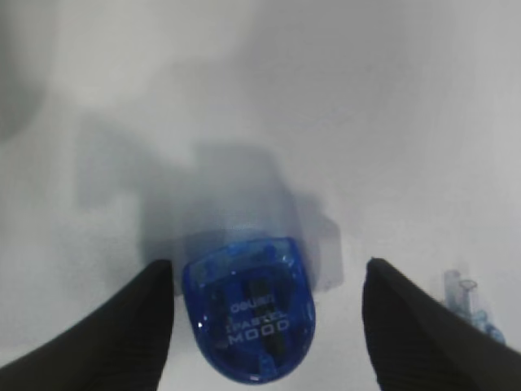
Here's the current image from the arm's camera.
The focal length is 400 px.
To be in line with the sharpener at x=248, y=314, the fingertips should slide six millimetres left.
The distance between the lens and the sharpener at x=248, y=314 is one hundred eleven millimetres.
